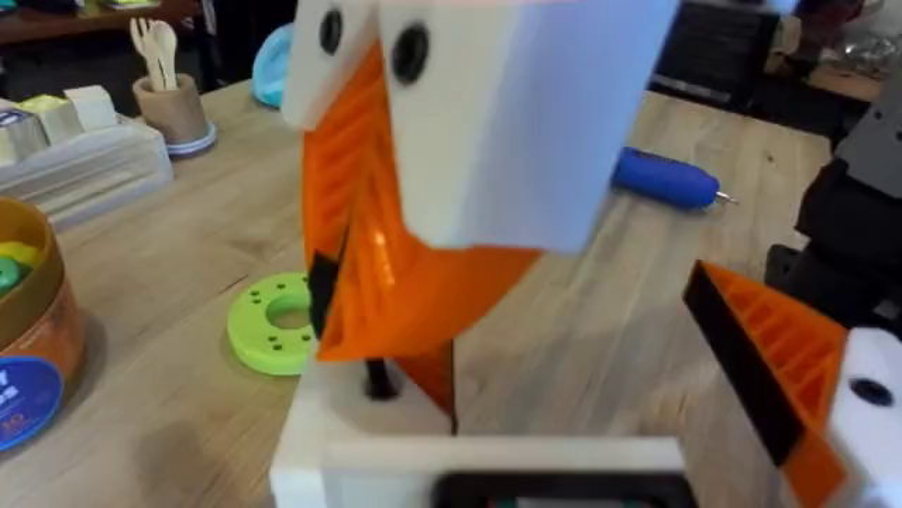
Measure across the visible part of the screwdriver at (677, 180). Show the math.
Physical size ≈ 4.6 cm
Endpoints: (670, 204), (684, 163)
Size in pixels = √((684 - 670)² + (204 - 163)²) = 43 px
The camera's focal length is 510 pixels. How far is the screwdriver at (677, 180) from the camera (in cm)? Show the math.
Distance = focal length · physical size / size in pixels = 510 · 4.6 / 43 = 54.6 cm
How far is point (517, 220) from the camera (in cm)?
9.4
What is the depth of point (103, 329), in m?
0.36
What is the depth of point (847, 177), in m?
0.34
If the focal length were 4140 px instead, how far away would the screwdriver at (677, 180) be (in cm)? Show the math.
Distance = focal length · physical size / size in pixels = 4140 · 4.6 / 43 = 442.9 cm
